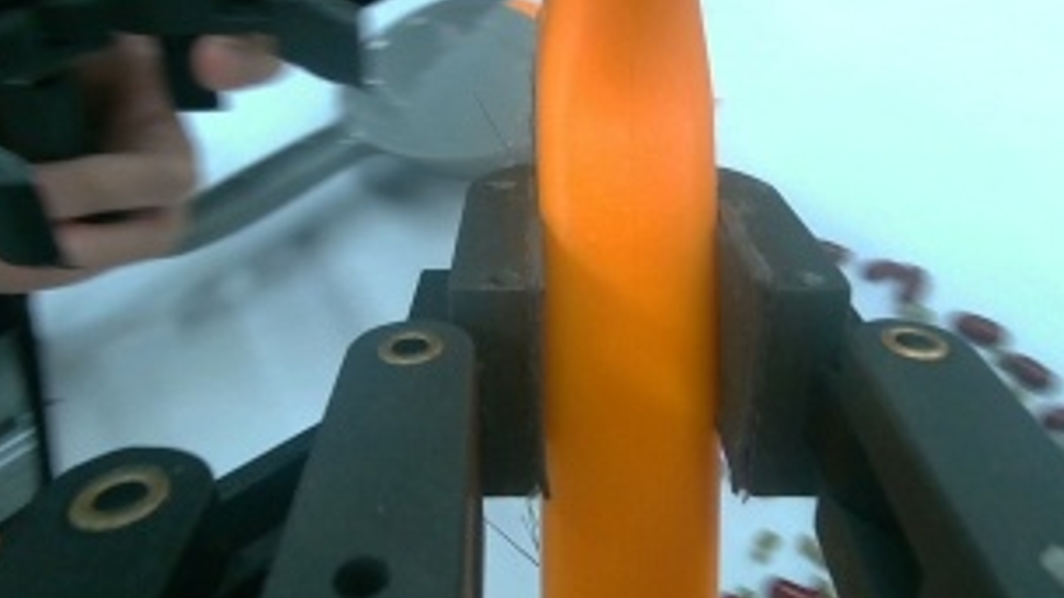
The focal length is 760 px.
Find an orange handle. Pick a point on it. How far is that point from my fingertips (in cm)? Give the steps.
Where the fingertips would meet: at (618, 281), depth ~ 11.2 cm
Orange handle: at (624, 61), depth ~ 7.9 cm
Forward = object depth - fingertip depth = 7.9 - 11.2 = -3.3 cm
Right of the fingertips ~ -0.2 cm
Down from the fingertips ~ -2.5 cm
Distance = sqrt(forward**2 + right**2 + down**2) = sqrt((-3.3)**2 + (-0.2)**2 + (-2.5)**2) = 4.1 cm
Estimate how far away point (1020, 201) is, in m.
0.29
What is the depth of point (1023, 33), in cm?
35.7
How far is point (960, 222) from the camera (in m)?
0.29
